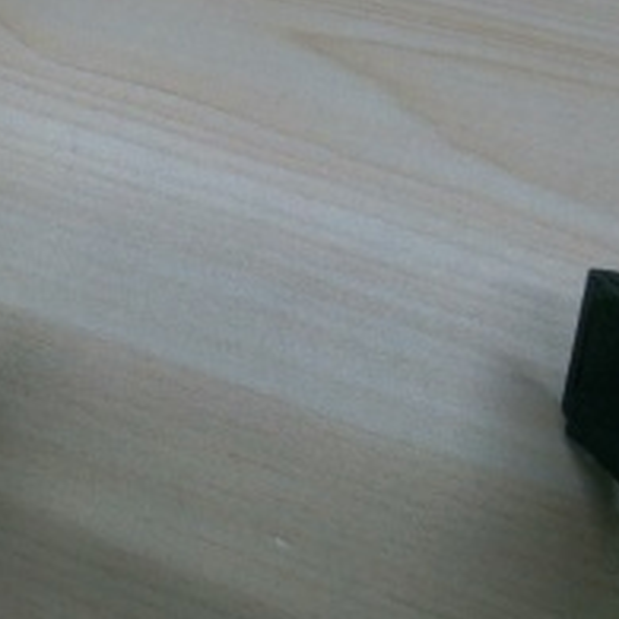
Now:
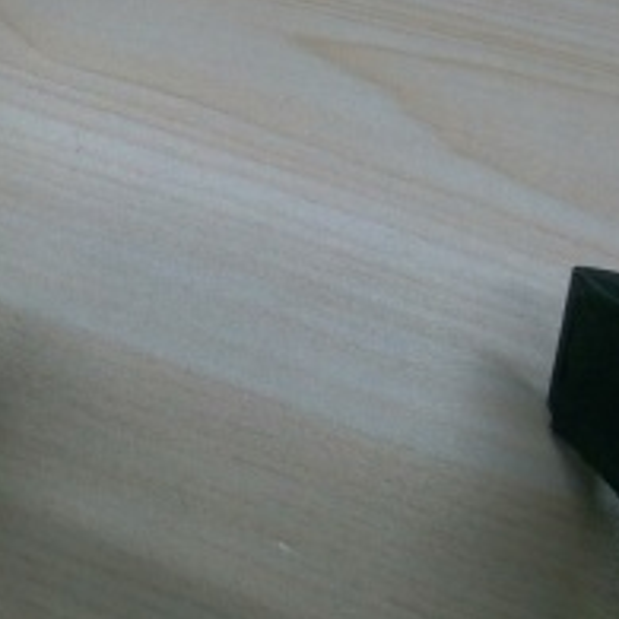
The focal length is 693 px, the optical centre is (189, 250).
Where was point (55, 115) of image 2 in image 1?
[51, 115]
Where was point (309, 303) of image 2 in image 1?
[306, 299]
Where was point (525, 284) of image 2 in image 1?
[523, 277]
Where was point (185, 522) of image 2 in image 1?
[183, 519]
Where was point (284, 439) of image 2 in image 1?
[281, 436]
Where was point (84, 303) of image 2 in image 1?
[80, 301]
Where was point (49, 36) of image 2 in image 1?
[45, 36]
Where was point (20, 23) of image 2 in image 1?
[16, 24]
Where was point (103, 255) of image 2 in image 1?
[99, 254]
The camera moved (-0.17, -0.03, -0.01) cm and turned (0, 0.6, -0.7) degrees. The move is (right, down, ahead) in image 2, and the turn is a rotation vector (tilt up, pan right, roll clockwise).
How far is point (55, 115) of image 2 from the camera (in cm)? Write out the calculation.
Same point in image 1: (51, 115)
Lens distortion: small
Without the rotation = (51, 115) rotated by (0, -0.6, 0.7) degrees = (45, 113)
Shift in x = 45 - 55 = -10 px
Pixels from centre = 45 - 189 = -144 px
Depth = (focal length · move right - pixels from centre · move ahead) / shift = (693 · (-0.17) - (-144) · (-0.01)) / (-10) = (-117.81 - 1.44) / (-10) = -119.25 / (-10) = 11.9 cm
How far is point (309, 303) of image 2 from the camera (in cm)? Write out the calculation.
Same point in image 1: (306, 299)
Lens distortion: small
Without the rotation = (306, 299) rotated by (0, -0.6, 0.7) degrees = (298, 300)
Shift in x = 298 - 309 = -11 px
Pixels from centre = 298 - 189 = 109 px
Depth = (focal length · move right - pixels from centre · move ahead) / shift = (693 · (-0.17) - 109 · (-0.01)) / (-11) = (-117.81 - (-1.09)) / (-11) = -116.72 / (-11) = 10.6 cm
